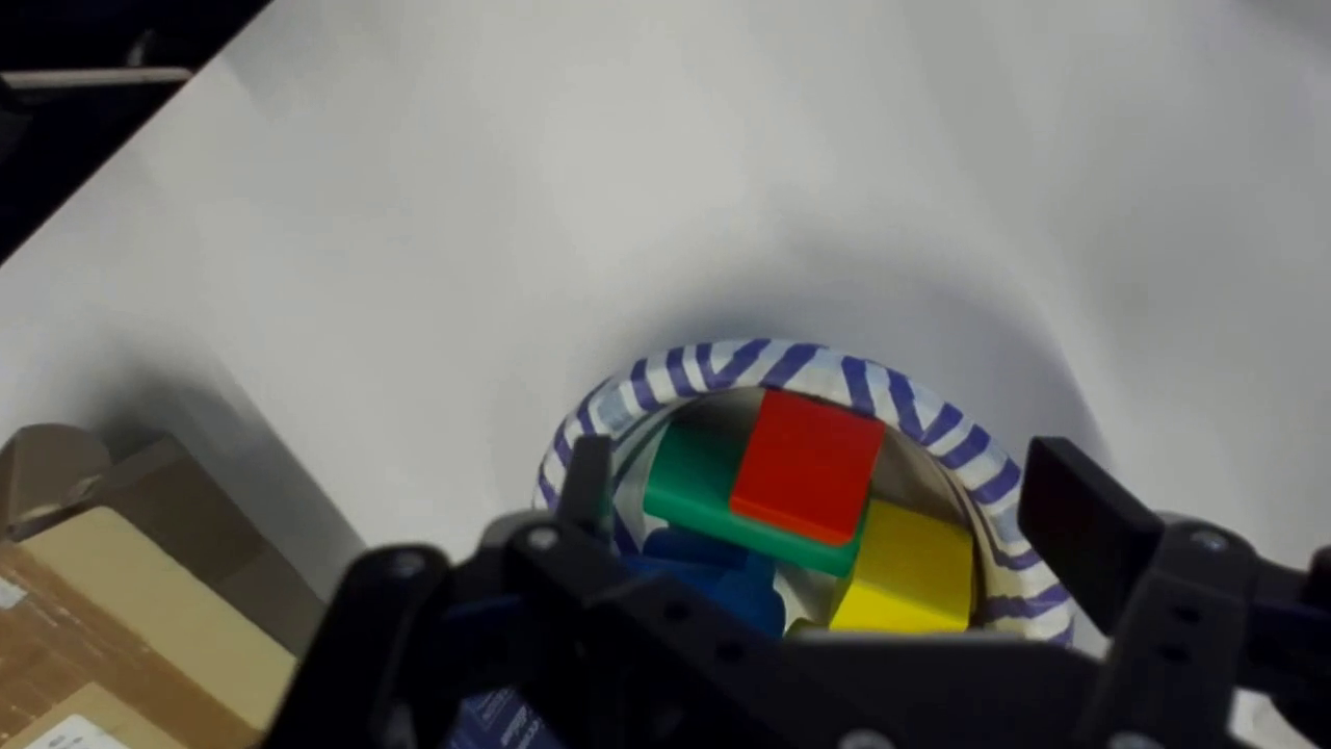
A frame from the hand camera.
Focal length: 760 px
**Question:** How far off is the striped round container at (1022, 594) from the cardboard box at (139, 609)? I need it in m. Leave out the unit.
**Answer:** 0.30

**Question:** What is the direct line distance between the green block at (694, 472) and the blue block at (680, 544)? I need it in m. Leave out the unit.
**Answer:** 0.03

